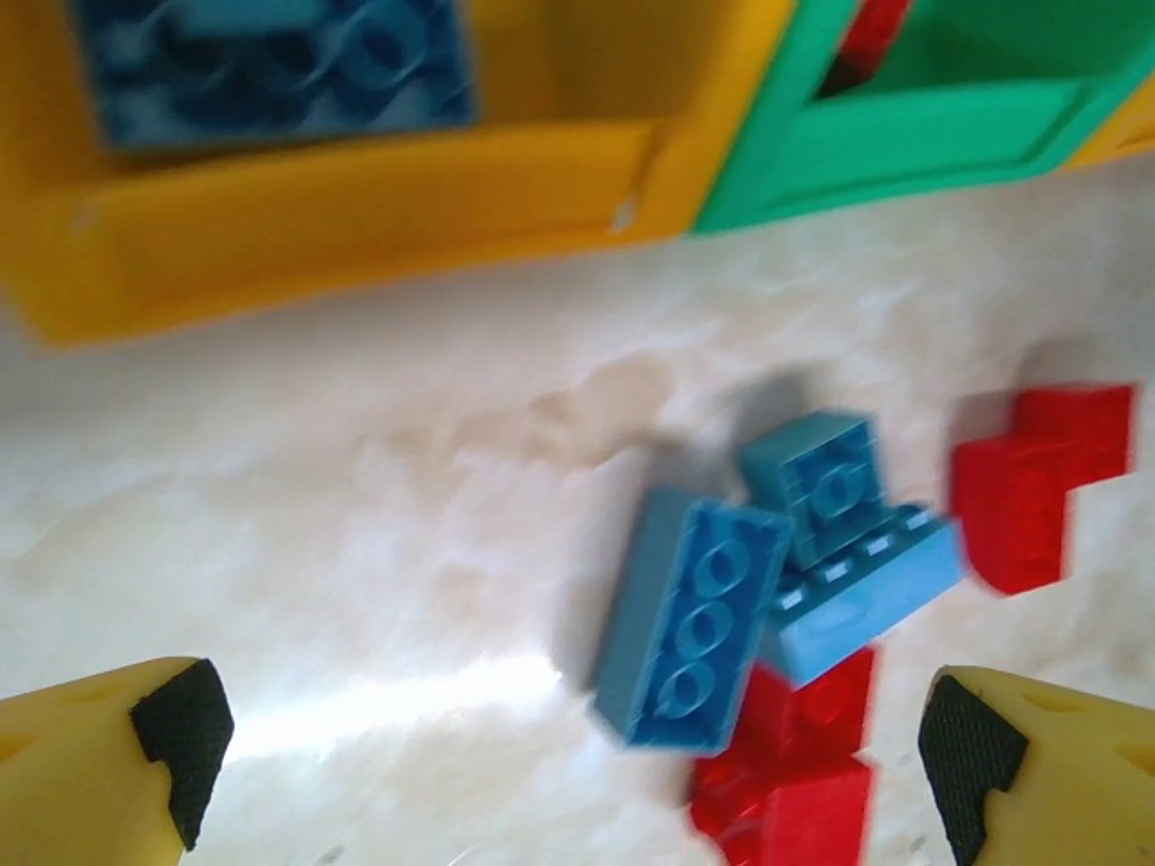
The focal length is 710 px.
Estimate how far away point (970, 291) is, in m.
0.233
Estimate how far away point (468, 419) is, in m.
0.169
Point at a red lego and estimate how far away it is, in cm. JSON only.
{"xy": [1092, 415], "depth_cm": 23.4}
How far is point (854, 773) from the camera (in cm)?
19.6
